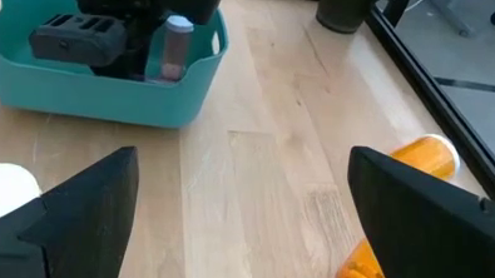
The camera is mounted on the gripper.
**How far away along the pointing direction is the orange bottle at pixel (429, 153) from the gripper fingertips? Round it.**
9 in forward.

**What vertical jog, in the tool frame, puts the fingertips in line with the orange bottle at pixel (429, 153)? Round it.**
It's 5 in down.

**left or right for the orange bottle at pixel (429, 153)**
The orange bottle at pixel (429, 153)? right.

